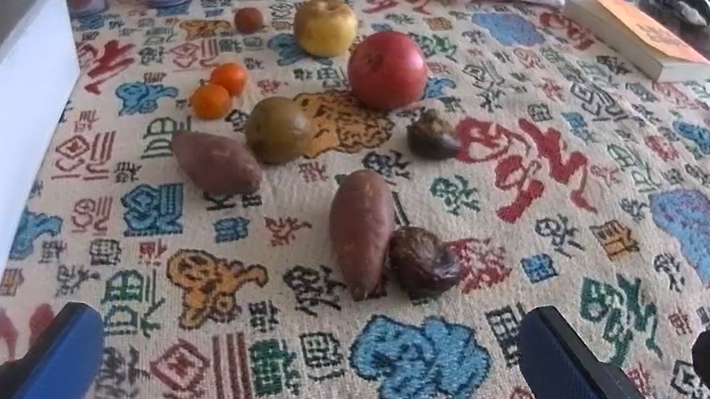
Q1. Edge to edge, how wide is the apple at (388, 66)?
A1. roughly 6.4 centimeters

